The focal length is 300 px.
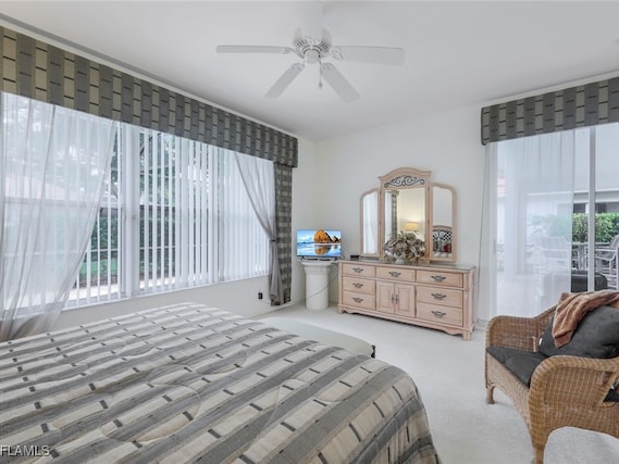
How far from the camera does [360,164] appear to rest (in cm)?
457

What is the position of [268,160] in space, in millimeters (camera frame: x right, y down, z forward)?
(-573, -1008, 4258)

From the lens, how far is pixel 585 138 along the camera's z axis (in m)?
2.89

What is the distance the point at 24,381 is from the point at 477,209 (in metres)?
4.00

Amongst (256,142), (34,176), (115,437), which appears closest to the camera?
(115,437)

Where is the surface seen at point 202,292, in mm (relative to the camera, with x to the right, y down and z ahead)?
(-1235, 709, 3571)

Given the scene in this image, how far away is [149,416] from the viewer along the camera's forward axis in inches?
38.5

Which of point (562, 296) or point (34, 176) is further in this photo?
point (34, 176)

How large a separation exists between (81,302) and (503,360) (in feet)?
10.8

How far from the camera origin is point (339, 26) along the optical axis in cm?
216

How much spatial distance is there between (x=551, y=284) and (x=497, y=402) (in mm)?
1728

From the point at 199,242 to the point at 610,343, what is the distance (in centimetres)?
358

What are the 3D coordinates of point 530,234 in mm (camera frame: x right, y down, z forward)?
(2411, 23, 3176)

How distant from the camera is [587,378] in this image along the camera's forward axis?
1425 millimetres

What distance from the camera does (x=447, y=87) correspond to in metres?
3.06

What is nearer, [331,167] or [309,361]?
[309,361]

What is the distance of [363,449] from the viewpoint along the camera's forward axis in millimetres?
943

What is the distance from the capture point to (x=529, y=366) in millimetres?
1642

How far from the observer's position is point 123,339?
163cm

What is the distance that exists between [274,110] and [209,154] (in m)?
0.96

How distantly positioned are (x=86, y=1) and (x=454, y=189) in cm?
379

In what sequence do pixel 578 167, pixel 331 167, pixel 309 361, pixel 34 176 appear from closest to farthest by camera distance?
1. pixel 309 361
2. pixel 34 176
3. pixel 578 167
4. pixel 331 167
